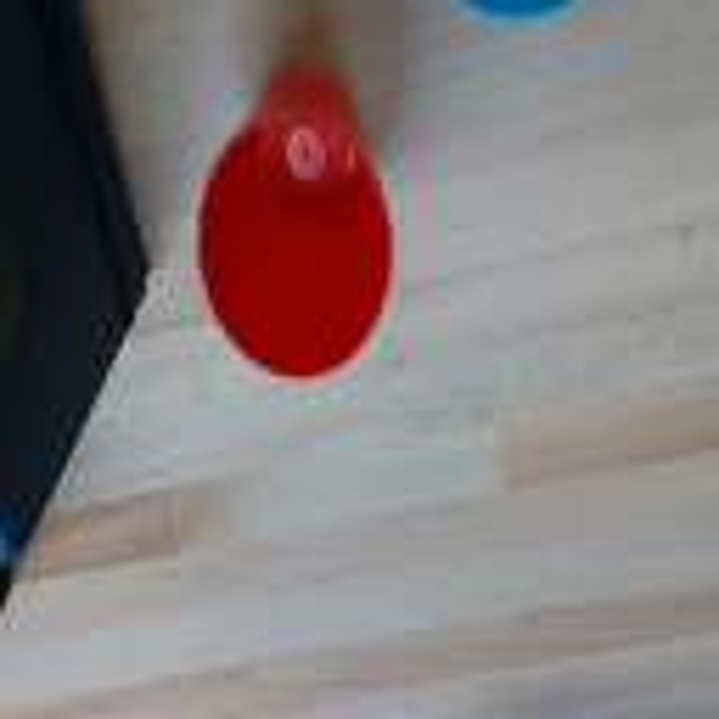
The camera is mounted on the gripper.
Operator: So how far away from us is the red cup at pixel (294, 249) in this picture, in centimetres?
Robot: 30.2 cm
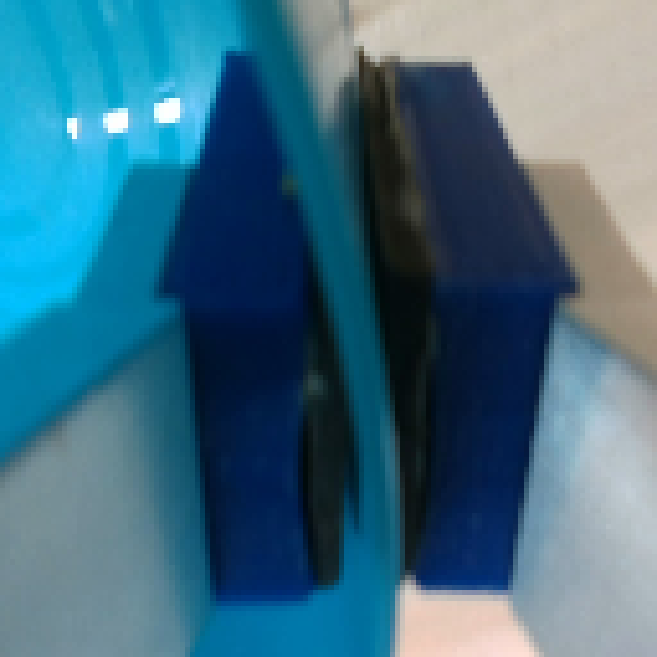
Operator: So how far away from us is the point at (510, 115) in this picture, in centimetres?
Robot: 15.5 cm
